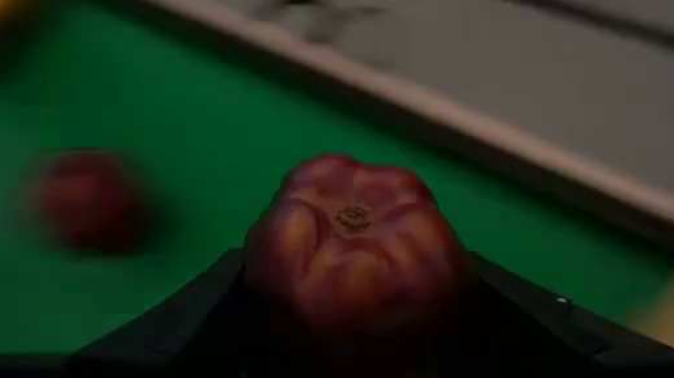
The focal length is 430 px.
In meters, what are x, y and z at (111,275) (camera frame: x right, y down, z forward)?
(-0.163, 0.063, 0.297)

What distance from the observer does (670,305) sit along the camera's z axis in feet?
0.791

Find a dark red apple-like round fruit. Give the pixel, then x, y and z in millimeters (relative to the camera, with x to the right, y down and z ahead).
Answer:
(354, 266), at (3, 14, 77)

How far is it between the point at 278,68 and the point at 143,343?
313 mm

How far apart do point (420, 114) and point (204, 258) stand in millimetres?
183

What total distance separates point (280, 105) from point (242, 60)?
60 millimetres

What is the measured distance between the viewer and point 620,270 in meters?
0.261

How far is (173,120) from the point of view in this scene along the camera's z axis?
0.345 meters

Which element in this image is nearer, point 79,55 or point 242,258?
point 242,258

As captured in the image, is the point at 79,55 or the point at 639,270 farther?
the point at 79,55

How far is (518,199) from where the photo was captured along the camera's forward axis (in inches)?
11.24

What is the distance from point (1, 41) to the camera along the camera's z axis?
0.371 m

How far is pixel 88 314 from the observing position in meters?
0.288

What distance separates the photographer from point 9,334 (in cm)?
28.8

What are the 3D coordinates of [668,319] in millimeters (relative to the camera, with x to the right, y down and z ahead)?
(176, 70, 233)

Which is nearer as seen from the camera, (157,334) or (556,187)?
(157,334)

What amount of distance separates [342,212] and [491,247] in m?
0.216

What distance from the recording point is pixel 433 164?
30.3 centimetres
